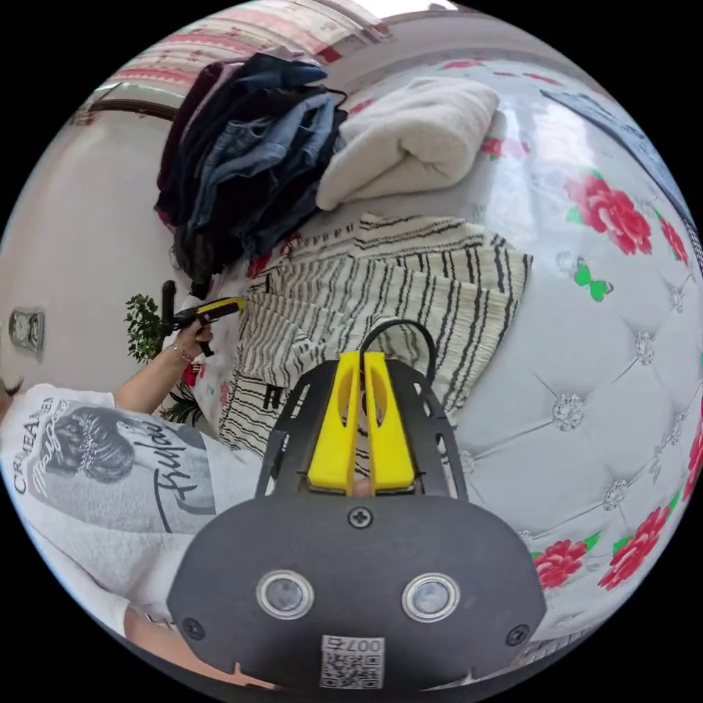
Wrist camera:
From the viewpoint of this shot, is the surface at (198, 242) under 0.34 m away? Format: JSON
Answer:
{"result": false}
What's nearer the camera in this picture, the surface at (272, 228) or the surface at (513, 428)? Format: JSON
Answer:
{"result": "surface at (513, 428)"}
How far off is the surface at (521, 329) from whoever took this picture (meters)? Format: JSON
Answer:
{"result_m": 0.171}
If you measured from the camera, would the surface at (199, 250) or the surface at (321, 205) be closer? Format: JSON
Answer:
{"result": "surface at (321, 205)"}
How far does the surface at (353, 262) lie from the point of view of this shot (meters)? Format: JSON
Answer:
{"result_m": 0.311}
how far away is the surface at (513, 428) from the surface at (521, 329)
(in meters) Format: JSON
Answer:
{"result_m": 0.102}
